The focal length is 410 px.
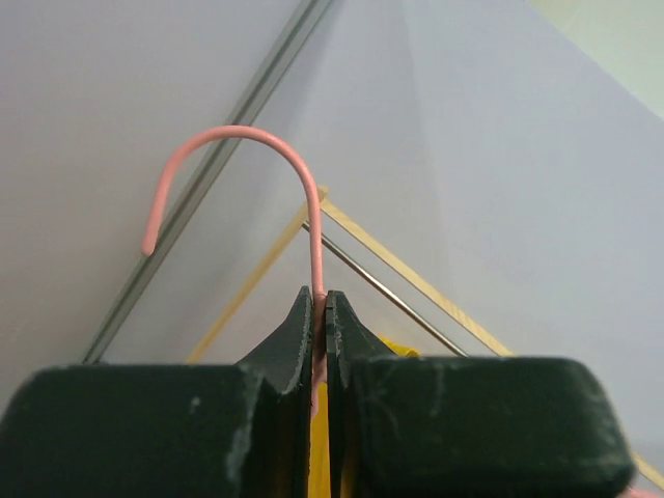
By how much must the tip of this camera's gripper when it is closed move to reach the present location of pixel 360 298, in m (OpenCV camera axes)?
(0.049, 0.061, 0.535)

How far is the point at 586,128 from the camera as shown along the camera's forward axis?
540mm

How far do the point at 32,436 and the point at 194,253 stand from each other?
0.735m

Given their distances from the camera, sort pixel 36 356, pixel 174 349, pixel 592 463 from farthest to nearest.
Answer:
1. pixel 174 349
2. pixel 36 356
3. pixel 592 463

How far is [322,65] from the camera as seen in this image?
0.587 m

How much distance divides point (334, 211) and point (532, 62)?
0.338 metres

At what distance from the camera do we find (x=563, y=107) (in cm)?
53.8

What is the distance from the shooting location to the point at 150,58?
0.388 meters

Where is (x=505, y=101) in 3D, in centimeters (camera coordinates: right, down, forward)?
(23.5, -20.4, 55.1)

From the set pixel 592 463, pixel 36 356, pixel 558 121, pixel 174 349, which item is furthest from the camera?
pixel 174 349

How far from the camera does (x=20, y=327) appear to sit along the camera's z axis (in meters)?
0.512

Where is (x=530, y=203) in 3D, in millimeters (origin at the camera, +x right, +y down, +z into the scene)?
(287, -69, 588)

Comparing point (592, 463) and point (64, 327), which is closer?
point (592, 463)

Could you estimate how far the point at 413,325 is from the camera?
67.9cm

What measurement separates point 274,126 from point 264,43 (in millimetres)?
125

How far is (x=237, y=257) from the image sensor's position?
0.715 m

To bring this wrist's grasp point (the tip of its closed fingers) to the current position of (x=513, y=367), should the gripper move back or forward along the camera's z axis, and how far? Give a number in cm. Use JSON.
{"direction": "back", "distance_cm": 11.5}

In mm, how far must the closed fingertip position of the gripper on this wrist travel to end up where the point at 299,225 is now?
324

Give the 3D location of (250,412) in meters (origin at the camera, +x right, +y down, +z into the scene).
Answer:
(-0.007, 0.014, 0.035)

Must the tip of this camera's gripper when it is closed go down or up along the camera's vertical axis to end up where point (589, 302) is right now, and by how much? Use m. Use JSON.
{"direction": "down", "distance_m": 0.060}

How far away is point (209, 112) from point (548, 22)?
0.456 m

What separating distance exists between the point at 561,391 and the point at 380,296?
649 millimetres

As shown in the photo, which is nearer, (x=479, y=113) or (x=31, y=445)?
(x=31, y=445)

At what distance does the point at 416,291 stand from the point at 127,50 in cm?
49.6

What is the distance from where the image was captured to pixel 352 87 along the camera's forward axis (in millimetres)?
588

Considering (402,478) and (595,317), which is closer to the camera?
(402,478)

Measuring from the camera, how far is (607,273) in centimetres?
59.6
